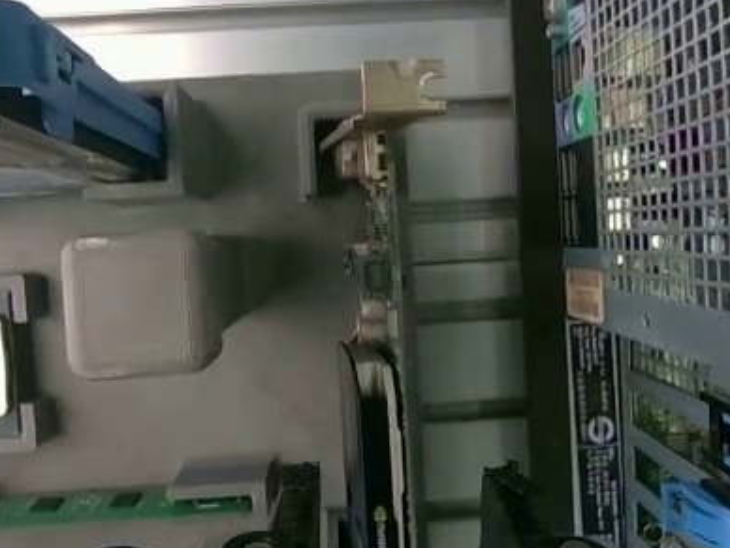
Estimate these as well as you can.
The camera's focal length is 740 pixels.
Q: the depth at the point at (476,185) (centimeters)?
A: 29 centimeters
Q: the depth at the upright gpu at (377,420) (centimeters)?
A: 21 centimeters
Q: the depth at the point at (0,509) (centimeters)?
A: 27 centimeters
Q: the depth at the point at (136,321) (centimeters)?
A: 15 centimeters
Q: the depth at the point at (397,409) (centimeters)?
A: 21 centimeters
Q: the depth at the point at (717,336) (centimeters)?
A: 17 centimeters
